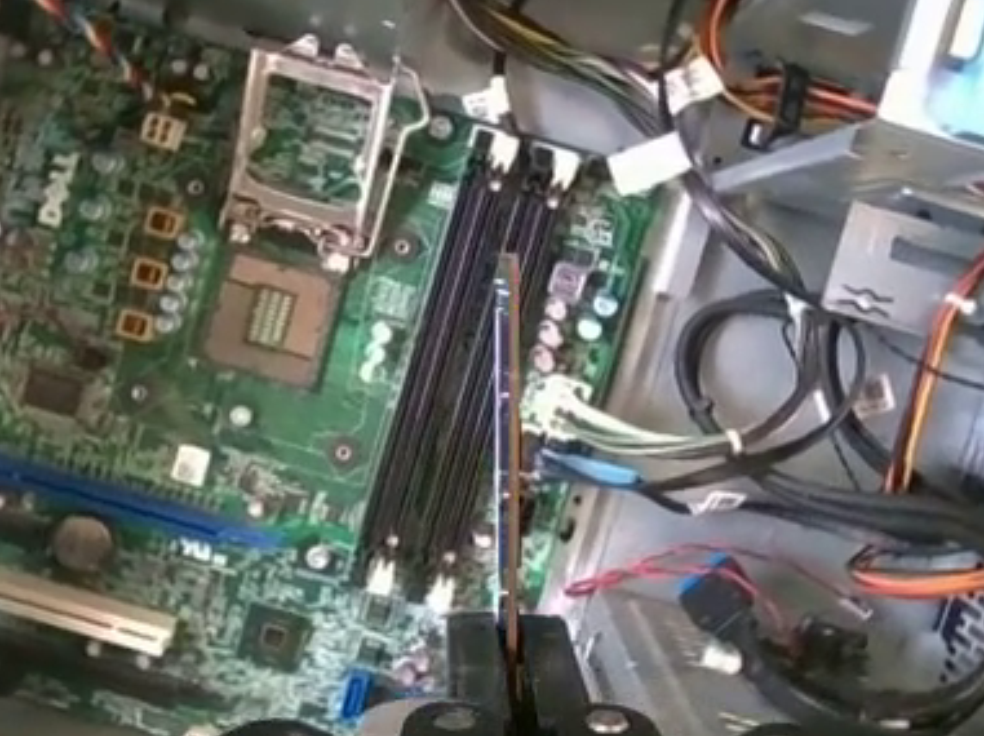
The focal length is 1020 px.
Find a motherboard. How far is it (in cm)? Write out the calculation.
Location: (174, 499)
Opposite edges: (140, 727), (351, 71)
Size in pixels = √((351 − 140)² + (727 − 71)²) = 689 px
True size ≈ 24.5 cm
Distance = focal length × true size ÷ size in pixels = 1020 × 24.5 ÷ 689 = 36.3 cm
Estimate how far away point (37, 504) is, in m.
0.363
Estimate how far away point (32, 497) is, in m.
0.362
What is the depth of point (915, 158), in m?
0.233
